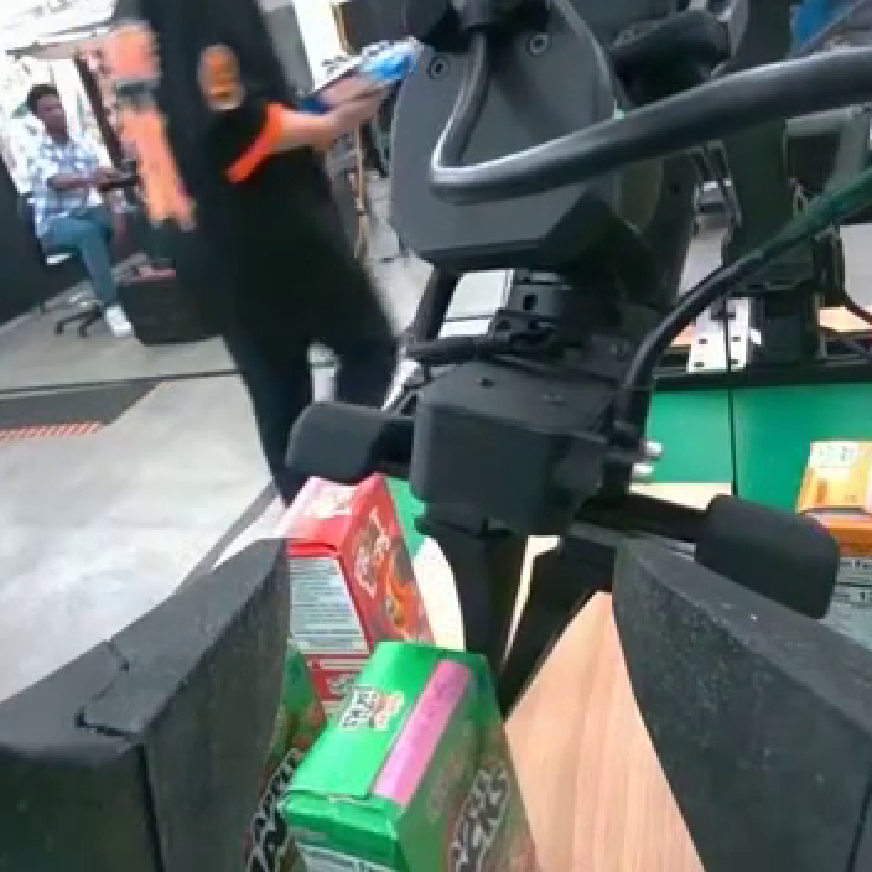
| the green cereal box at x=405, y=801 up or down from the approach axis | down |
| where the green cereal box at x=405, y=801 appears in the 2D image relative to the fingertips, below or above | below |
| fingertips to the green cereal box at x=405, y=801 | 15 cm |
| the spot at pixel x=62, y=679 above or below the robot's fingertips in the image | below |
